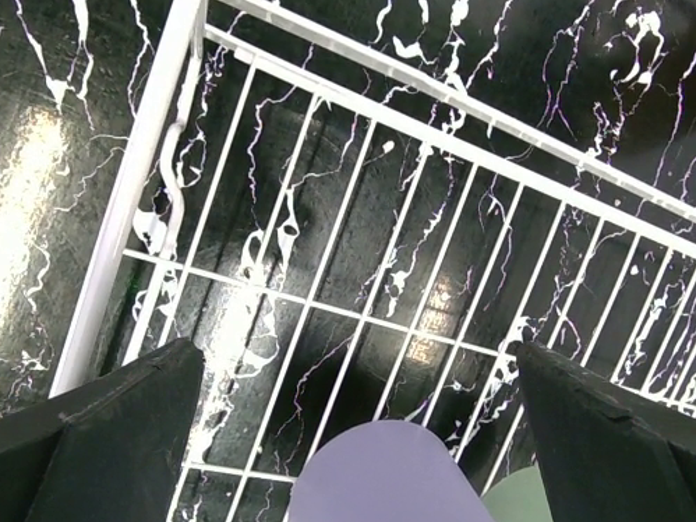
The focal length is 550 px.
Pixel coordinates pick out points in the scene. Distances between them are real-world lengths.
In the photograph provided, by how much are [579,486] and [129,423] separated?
0.088 meters

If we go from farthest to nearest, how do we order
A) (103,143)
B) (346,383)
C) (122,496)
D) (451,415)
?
(451,415), (346,383), (103,143), (122,496)

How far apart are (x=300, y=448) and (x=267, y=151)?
161 mm

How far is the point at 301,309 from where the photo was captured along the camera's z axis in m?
0.284

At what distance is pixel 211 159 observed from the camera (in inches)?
10.06

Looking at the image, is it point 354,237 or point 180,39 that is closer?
point 180,39

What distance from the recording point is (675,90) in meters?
0.324

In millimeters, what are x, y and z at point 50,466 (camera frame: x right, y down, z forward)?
(-43, 30, 78)

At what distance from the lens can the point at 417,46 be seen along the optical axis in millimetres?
273

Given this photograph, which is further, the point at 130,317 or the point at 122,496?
the point at 130,317

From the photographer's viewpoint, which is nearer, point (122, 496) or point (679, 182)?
point (122, 496)

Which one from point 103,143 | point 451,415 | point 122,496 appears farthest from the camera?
point 451,415

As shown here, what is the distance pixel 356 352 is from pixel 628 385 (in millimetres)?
203

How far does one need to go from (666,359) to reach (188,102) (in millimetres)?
347

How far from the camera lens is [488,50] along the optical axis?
28.4 cm

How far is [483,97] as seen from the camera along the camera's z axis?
0.945 ft

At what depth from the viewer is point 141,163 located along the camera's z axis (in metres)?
0.119

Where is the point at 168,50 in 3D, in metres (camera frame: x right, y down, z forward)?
(-0.038, -0.044, 0.116)

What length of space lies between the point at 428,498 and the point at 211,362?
127mm

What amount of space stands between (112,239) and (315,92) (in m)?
0.123

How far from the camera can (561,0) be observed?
290 millimetres

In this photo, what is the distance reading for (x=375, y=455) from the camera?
238 millimetres

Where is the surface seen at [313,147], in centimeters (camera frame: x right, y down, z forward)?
(-1.7, -5.5, 26.8)
